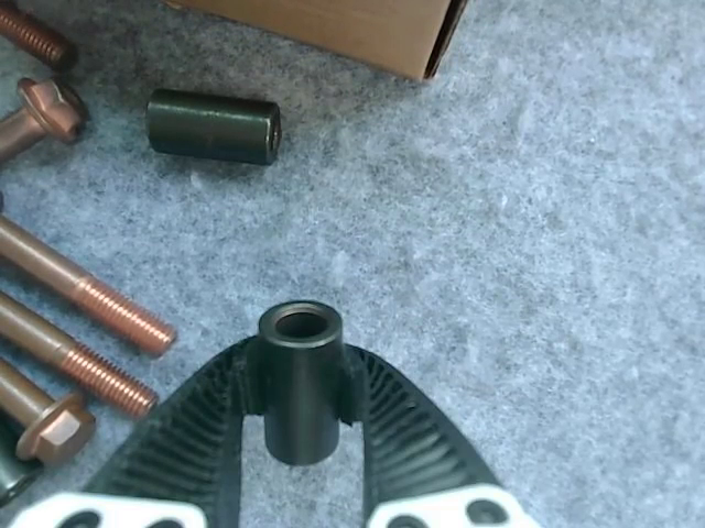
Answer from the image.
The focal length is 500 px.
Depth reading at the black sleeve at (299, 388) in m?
Approximately 0.107 m
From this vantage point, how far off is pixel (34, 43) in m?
Approximately 0.145 m
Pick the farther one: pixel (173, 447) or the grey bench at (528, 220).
The grey bench at (528, 220)
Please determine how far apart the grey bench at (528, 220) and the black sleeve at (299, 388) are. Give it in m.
Approximately 0.086 m
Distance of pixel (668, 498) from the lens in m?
Approximately 0.143 m
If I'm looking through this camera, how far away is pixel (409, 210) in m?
Approximately 0.149 m
